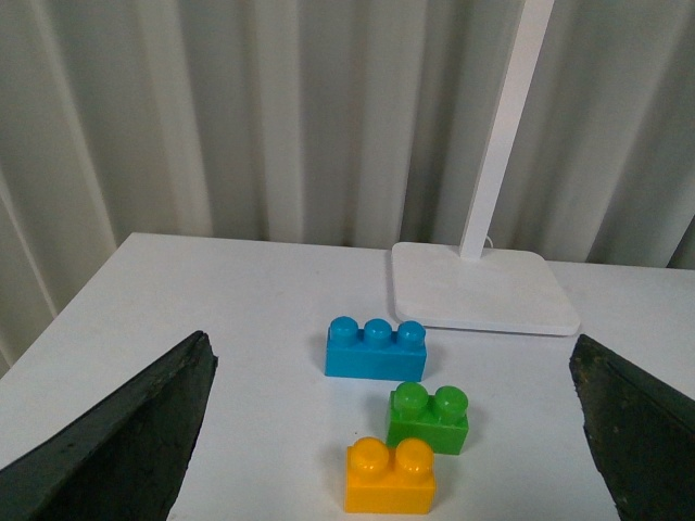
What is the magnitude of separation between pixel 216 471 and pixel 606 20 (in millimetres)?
661

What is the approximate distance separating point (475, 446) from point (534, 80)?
0.47m

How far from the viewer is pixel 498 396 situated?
0.42m

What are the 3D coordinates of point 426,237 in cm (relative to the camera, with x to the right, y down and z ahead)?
(13.0, -4.8, 70.9)

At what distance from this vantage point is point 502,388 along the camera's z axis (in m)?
0.43

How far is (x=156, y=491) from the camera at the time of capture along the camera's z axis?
0.08m

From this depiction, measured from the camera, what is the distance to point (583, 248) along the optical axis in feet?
2.17

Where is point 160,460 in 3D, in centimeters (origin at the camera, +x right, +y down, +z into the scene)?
(-3.4, 3.5, 7.8)

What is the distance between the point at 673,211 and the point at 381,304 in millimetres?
483

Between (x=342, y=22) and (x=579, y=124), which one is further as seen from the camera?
(x=579, y=124)

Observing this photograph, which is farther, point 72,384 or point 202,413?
point 72,384

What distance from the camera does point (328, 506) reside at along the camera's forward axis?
12.68 inches

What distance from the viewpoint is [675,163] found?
0.63 meters

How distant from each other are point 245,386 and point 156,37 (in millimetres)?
444

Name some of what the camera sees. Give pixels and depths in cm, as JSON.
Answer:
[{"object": "yellow block", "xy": [391, 475], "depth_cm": 30.1}, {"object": "white lamp stand", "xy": [484, 289], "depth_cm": 55.7}, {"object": "blue three-stud brick", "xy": [376, 347], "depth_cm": 40.6}, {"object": "green two-stud brick", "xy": [430, 415], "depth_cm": 34.8}]

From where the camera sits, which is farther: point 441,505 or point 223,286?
point 223,286

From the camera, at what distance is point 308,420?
38.6 centimetres

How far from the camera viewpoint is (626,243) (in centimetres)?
70.5
